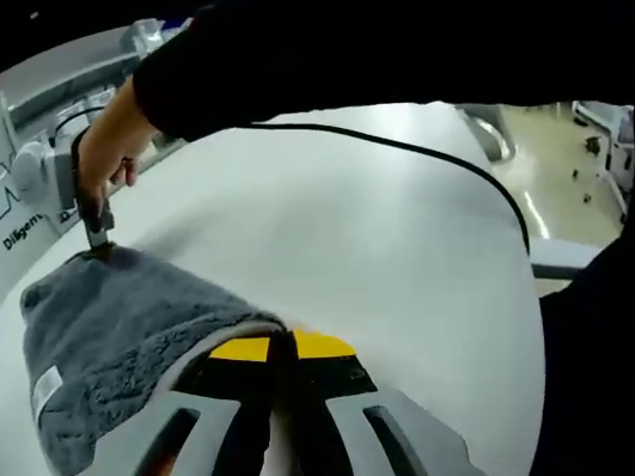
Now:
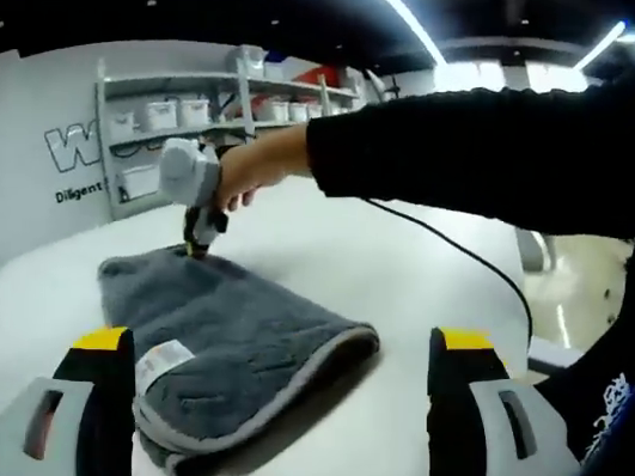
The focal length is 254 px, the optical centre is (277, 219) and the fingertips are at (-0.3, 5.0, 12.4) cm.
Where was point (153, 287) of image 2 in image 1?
[55, 307]
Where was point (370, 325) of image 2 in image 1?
[269, 316]
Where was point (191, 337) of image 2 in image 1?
[73, 360]
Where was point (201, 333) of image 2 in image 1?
[81, 352]
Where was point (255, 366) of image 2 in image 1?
[102, 394]
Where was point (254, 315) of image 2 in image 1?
[129, 315]
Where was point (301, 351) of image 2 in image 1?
[151, 369]
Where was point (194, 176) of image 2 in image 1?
[46, 176]
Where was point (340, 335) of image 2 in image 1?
[209, 338]
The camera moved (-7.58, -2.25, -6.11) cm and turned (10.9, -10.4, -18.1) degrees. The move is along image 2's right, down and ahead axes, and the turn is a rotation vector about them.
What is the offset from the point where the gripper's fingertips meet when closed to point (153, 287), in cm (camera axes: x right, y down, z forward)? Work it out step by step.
Same point in image 1: (55, 307)
Lens distortion: too large to triangulate
Estimated depth ≈ 26.4 cm
Right of the camera ≈ -14.5 cm
Down from the camera ≈ 7.9 cm
From the fingertips = (right, down, depth) - fingertips = (-14.5, 7.9, 26.4) - (-0.3, 5.0, 12.4) = (-14.2, 2.9, 14.0) cm
Is that point where the fingertips would close? no
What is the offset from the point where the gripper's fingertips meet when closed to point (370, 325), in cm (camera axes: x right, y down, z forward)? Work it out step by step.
Same point in image 1: (269, 316)
Lens distortion: too large to triangulate
Estimated depth ≈ 16.8 cm
Right of the camera ≈ 6.9 cm
Down from the camera ≈ 7.9 cm
From the fingertips = (right, down, depth) - fingertips = (6.9, 7.9, 16.8) - (-0.3, 5.0, 12.4) = (7.2, 2.9, 4.4) cm
Is that point where the fingertips would close? no
